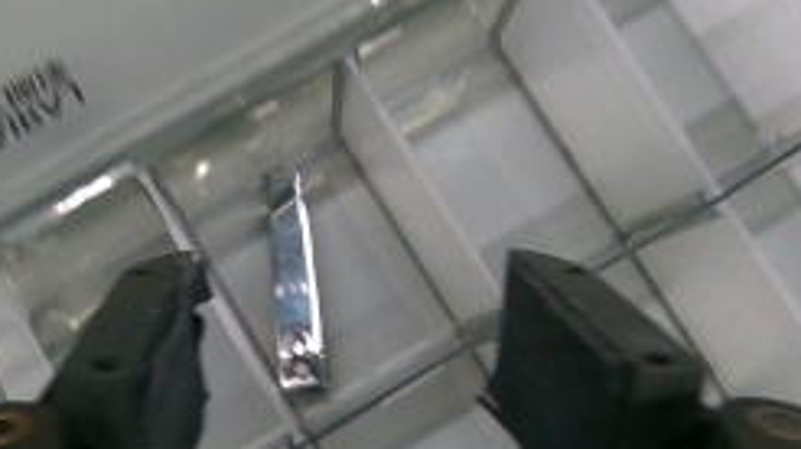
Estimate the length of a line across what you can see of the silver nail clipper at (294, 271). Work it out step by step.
True size ≈ 5.4 cm
Endpoints: (287, 177), (303, 388)
Size in pixels = √((303 - 287)² + (388 - 177)²) = 212 px
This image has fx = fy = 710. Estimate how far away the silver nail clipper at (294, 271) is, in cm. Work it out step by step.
Depth = focal length × true size / size in pixels = 710 × 5.4 / 212 = 18.1 cm
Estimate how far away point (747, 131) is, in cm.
18.2
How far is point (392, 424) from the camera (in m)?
0.175
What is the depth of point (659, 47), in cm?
18.5
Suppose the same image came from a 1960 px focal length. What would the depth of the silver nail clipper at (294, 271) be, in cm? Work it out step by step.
Depth = focal length × true size / size in pixels = 1960 × 5.4 / 212 = 49.9 cm
